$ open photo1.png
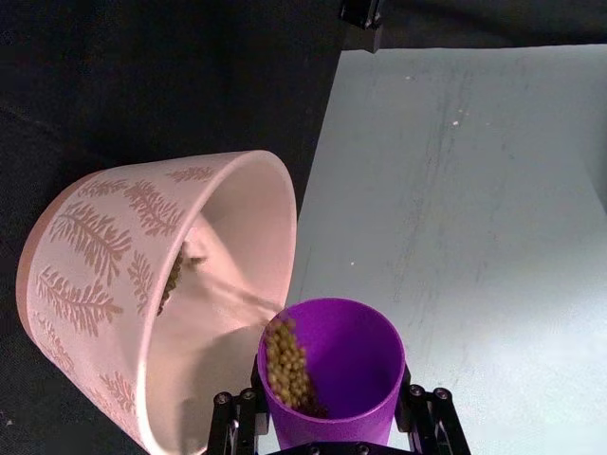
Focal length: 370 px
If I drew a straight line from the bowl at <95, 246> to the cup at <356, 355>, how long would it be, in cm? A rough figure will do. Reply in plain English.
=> The distance of the bowl at <95, 246> from the cup at <356, 355> is about 12 cm.
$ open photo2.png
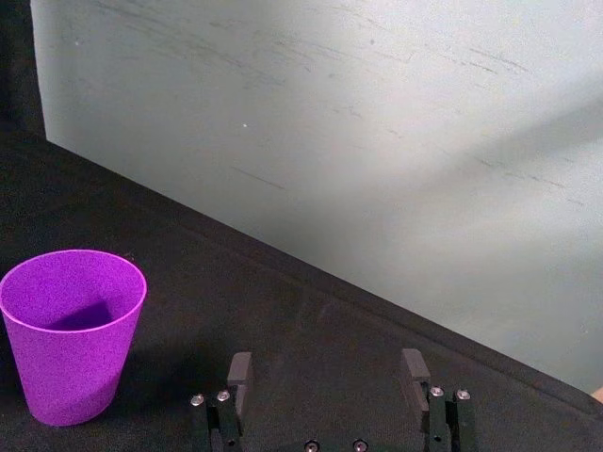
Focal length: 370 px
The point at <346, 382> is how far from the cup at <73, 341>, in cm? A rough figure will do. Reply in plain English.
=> The cup at <73, 341> and the point at <346, 382> are 21 cm apart.
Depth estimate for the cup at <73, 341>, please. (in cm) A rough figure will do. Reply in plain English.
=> The distance between the camera and the cup at <73, 341> comes out to 16 cm.
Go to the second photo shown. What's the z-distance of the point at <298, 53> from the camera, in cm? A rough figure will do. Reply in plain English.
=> By my estimate, the point at <298, 53> is 63 cm from the camera.
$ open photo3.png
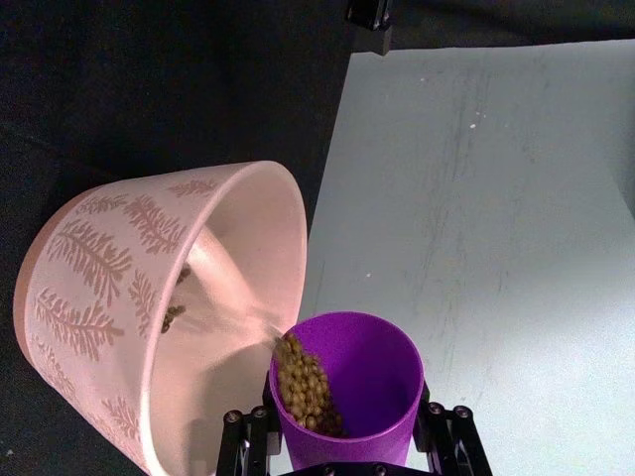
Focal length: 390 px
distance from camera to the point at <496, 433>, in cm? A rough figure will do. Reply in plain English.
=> The camera sees the point at <496, 433> at a depth of 66 cm.
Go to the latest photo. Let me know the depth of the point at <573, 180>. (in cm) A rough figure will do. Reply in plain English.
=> The distance between the camera and the point at <573, 180> comes out to 69 cm.
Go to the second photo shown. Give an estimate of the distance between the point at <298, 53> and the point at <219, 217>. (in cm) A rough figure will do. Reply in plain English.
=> The real-world distance between the point at <298, 53> and the point at <219, 217> is approximately 37 cm.
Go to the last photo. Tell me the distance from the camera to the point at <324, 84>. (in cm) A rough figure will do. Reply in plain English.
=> The distance from the camera to the point at <324, 84> is 43 cm.
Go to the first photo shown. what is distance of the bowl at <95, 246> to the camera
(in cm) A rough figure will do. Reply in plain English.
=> In camera coordinates, the bowl at <95, 246> has a depth of 13 cm.
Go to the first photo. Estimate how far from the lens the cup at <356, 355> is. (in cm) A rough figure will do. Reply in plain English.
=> The z-distance from the camera to the cup at <356, 355> is 17 cm.
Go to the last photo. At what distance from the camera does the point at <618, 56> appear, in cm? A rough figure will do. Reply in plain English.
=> The range from the camera to the point at <618, 56> is 70 cm.
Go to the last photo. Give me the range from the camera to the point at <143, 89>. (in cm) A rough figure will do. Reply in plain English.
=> In camera coordinates, the point at <143, 89> has a depth of 19 cm.
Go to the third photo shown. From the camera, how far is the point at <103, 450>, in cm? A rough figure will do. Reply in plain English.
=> The picture puts the point at <103, 450> at a depth of 22 cm.
